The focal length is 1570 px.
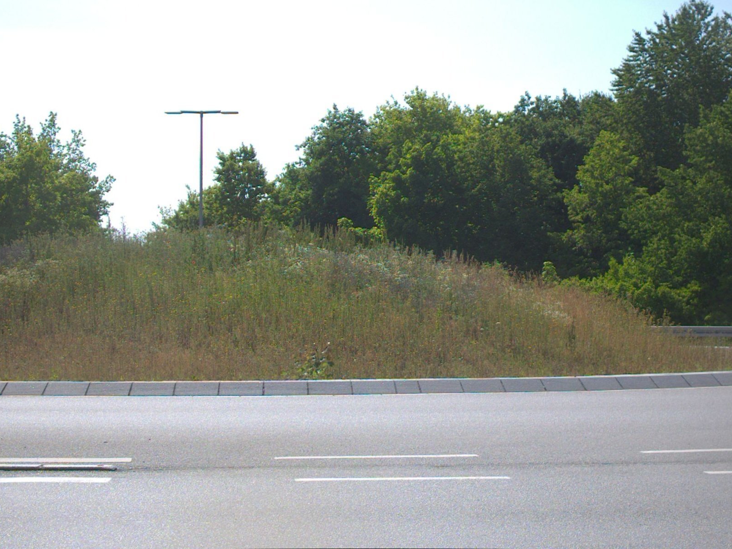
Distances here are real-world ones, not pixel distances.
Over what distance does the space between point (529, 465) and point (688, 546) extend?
3.50 metres

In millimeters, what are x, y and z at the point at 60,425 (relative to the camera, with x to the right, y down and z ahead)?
(-2875, 1407, 14741)

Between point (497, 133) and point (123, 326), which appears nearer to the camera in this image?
point (123, 326)

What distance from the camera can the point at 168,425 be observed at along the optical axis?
14622 millimetres

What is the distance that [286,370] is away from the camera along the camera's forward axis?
2247 centimetres

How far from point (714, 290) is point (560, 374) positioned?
34.5 metres

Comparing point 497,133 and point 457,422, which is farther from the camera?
point 497,133

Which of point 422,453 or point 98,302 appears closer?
point 422,453

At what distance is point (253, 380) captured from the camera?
18897 millimetres

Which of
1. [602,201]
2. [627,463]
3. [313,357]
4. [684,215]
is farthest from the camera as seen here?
[602,201]

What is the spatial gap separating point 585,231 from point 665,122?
338 inches

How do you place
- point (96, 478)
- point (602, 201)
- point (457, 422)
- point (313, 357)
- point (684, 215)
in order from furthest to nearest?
point (602, 201), point (684, 215), point (313, 357), point (457, 422), point (96, 478)

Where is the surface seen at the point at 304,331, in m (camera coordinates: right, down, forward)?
(-0.97, 0.90, 24.76)

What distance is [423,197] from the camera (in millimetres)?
69237

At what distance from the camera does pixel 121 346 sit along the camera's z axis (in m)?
24.4

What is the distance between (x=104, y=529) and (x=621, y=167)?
61.2m

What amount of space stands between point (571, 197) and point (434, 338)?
4775cm

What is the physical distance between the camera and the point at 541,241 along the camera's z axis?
69.9 m

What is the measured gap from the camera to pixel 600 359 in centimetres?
2180

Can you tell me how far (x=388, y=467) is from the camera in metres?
11.6

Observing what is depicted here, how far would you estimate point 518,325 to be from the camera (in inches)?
1003

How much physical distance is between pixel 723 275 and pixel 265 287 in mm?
30449

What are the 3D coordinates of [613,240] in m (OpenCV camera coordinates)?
(10.53, -1.41, 66.59)
